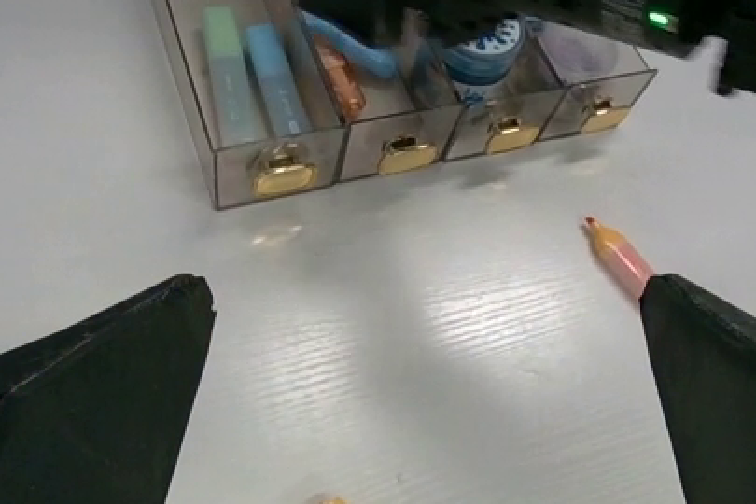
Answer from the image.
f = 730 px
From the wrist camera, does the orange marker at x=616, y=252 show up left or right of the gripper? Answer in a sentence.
The orange marker at x=616, y=252 lies to the gripper's right.
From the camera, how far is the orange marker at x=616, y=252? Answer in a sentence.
The distance between the lens and the orange marker at x=616, y=252 is 19.7 inches.
